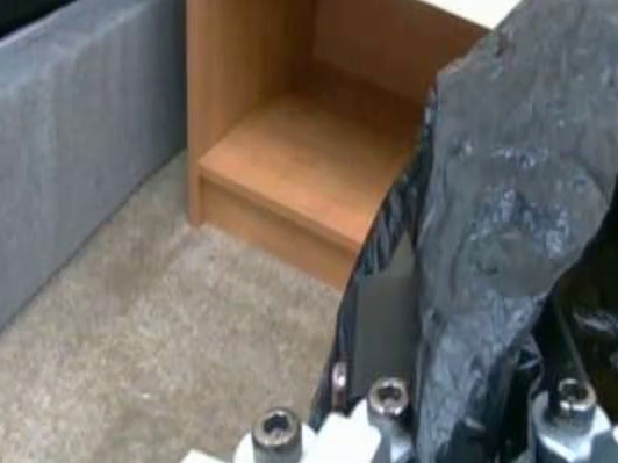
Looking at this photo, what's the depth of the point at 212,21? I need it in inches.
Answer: The depth is 24in.
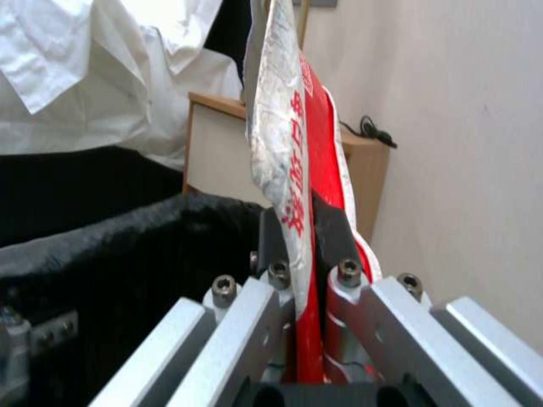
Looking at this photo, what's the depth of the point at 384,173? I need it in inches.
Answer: The depth is 28in.
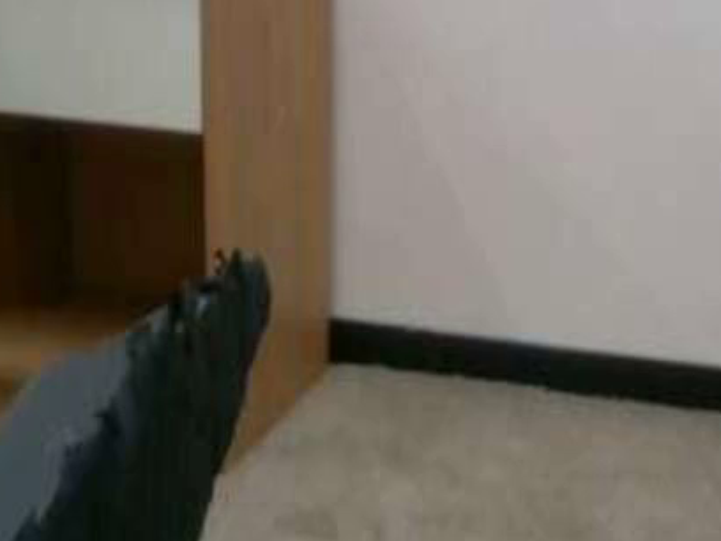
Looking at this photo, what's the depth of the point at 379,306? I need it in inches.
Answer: The depth is 49in.
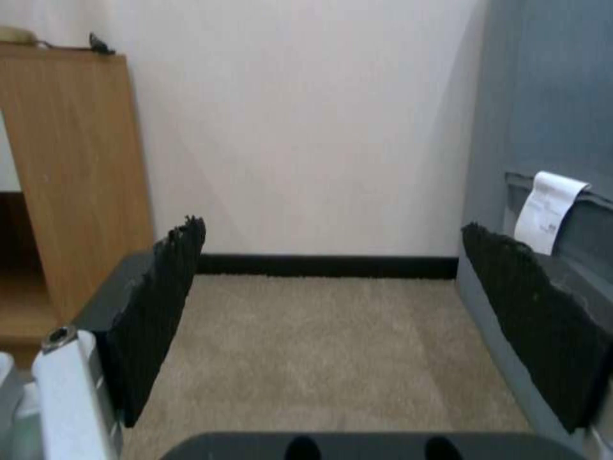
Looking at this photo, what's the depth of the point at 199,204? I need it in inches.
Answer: The depth is 33in.
